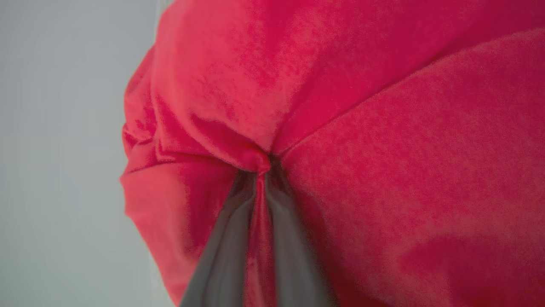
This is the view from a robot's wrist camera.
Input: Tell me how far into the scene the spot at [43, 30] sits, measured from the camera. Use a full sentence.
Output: From the viewpoint of this photo, the spot at [43, 30] is 22.6 cm away.
